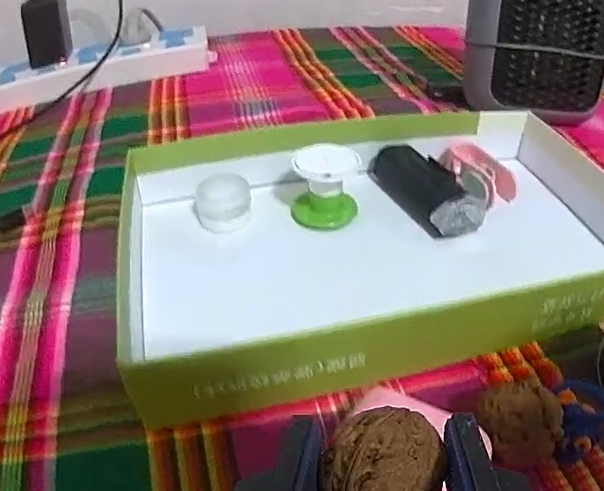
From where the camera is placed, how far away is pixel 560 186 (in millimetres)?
279

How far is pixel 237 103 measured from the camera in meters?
0.38

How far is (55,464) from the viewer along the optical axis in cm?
16.2

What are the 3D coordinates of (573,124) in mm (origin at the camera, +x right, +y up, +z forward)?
(208, 100, 363)

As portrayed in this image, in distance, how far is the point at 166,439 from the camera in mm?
170

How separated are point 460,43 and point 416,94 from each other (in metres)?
0.19

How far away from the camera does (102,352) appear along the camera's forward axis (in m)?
0.20

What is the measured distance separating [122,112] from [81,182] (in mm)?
103

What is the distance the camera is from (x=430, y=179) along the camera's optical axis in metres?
0.26

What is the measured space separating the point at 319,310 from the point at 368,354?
0.05m

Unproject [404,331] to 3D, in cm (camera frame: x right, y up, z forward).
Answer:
(3.4, -2.8, 16.9)

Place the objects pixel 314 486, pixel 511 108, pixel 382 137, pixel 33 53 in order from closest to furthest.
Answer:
pixel 314 486
pixel 382 137
pixel 511 108
pixel 33 53

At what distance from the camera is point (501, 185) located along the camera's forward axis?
0.28 m

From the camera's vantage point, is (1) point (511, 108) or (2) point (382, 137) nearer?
(2) point (382, 137)

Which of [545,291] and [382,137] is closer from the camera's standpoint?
[545,291]

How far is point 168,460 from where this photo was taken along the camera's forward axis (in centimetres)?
16.4

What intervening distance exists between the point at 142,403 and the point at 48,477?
0.158ft
